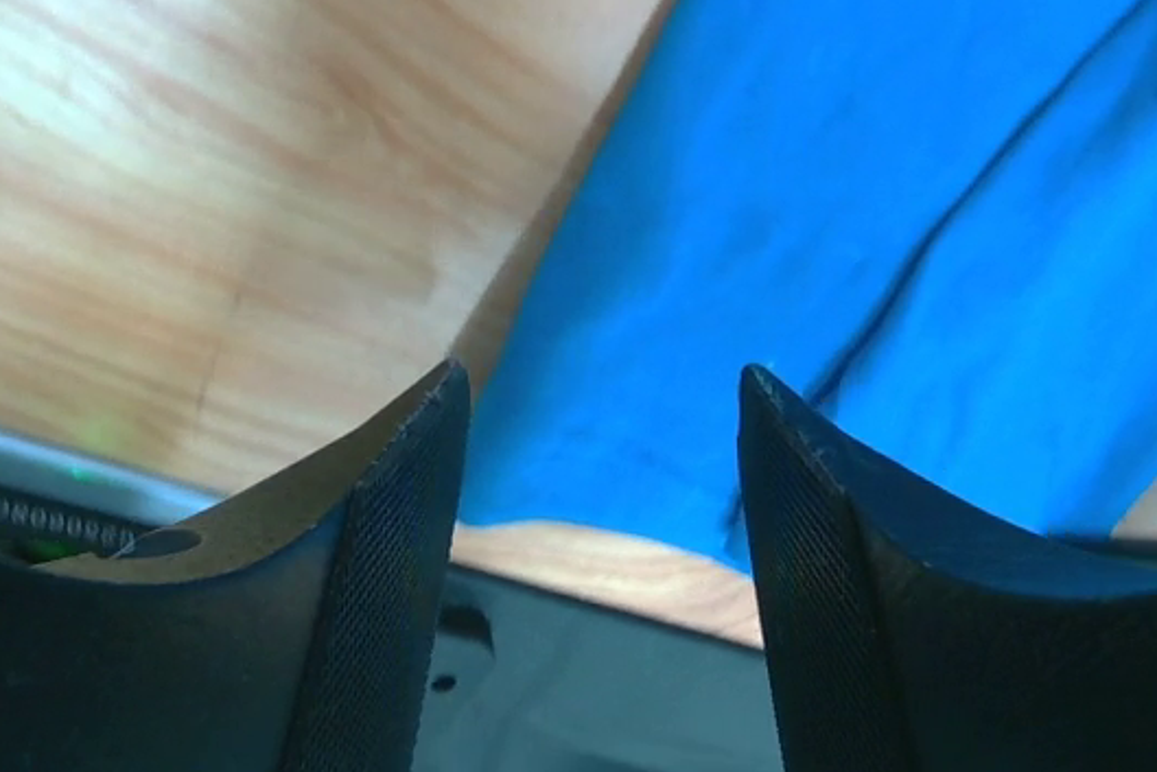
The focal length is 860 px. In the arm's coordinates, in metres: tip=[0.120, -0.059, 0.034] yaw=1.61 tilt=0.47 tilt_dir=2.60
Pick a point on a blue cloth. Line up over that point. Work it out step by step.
Blue cloth: pixel (945, 162)
Spot straight below the gripper: (568, 315)
Offset right in the image ≈ 0.080 m
Offset up in the image ≈ 0.026 m
Image right, in the arm's axes = (cos(yaw), sin(yaw)) = (cos(1.61), sin(1.61)) = (-0.039, 0.999)
Image up, in the arm's axes = (-sin(yaw), cos(yaw)) = (-0.999, -0.039)
Move = offset right × image right + offset up × image up = 0.080 × (-0.039, 0.999) + 0.026 × (-0.999, -0.039) = (-0.029, 0.079) m
New position = tip + move = (0.120, -0.059) + (-0.029, 0.079) = (0.091, 0.020) m
Distance to move = √((-0.029)² + 0.079²) = 0.084 m
Lined up before moving (within 0.02 m)? 0.084 ≥ 0.02, so no
